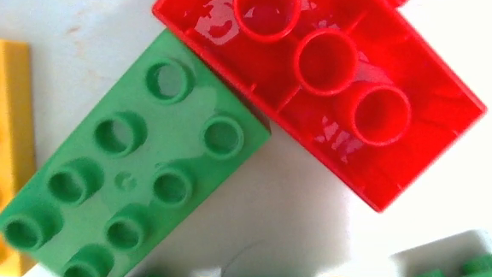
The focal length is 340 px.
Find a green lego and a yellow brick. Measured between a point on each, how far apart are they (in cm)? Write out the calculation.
Green lego: pixel (168, 133), depth ≈ 7.3 cm
Yellow brick: pixel (13, 152), depth ≈ 8.4 cm
Offset in the image plane ≈ 4.3 cm
Depth offset = 8.4 - 7.3 = 1.1 cm
Straight-line distance = sqrt(offset in the image plane^2 + depth offset^2) = sqrt(4.3^2 + 1.1^2) = 4.4 cm
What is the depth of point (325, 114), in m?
0.078
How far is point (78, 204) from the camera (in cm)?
7.5
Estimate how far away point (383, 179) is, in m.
0.077
